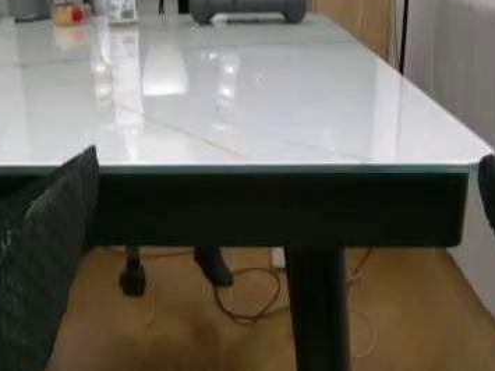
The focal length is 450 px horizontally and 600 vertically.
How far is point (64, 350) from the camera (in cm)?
138.4
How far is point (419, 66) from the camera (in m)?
1.968
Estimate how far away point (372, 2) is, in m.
2.173
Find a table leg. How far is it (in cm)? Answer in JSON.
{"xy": [318, 285], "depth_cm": 35.0}
